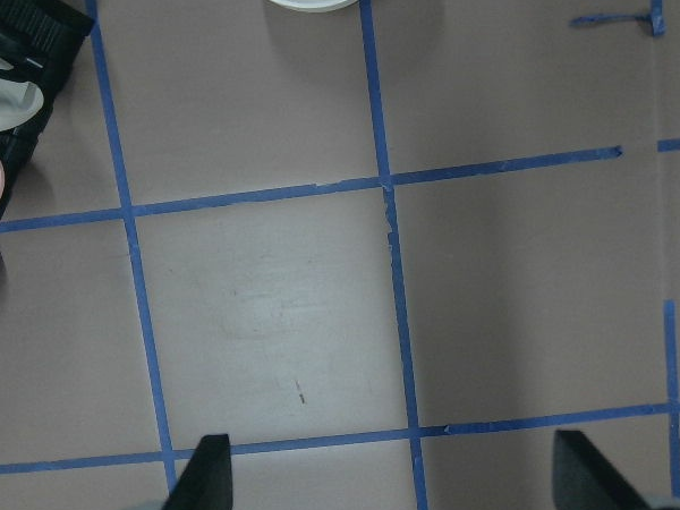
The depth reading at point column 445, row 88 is 46 cm.
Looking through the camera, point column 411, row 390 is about 49 cm away.
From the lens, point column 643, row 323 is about 47 cm away.
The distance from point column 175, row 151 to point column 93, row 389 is 24 cm.
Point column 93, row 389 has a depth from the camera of 51 cm.
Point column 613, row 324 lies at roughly 47 cm from the camera.
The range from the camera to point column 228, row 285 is 49 cm.
